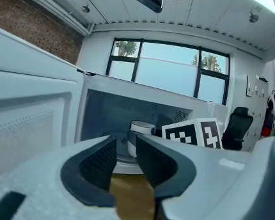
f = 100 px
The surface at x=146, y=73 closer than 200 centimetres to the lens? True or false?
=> False
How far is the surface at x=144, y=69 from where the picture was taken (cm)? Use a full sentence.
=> Looking through the camera, the surface at x=144, y=69 is about 242 centimetres away.
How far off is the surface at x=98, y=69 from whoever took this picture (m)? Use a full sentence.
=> The distance between the lens and the surface at x=98, y=69 is 2.51 metres.
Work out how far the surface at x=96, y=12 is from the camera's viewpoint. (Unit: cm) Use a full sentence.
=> Measured from the camera, the surface at x=96, y=12 is 159 centimetres away.
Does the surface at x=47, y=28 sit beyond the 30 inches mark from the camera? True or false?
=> True
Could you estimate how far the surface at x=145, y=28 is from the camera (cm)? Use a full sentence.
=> From where the picture was taken, the surface at x=145, y=28 is about 193 centimetres away.
